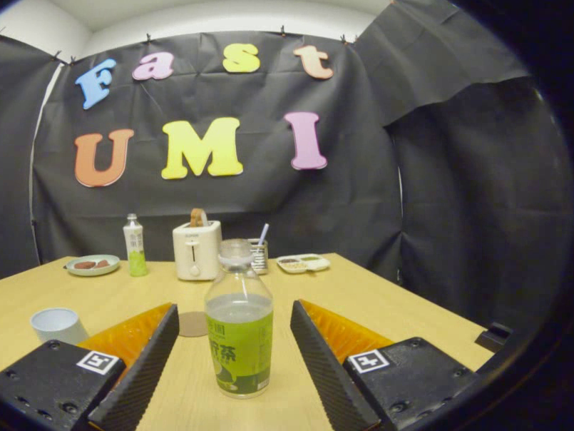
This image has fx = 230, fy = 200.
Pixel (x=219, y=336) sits 15 cm from the camera.
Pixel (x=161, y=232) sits 82 cm from the camera.
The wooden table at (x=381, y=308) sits 39 cm from the camera.
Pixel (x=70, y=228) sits 69 cm from the camera.
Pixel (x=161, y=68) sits 78 cm from the camera.
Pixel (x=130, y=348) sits 7 cm from the camera.
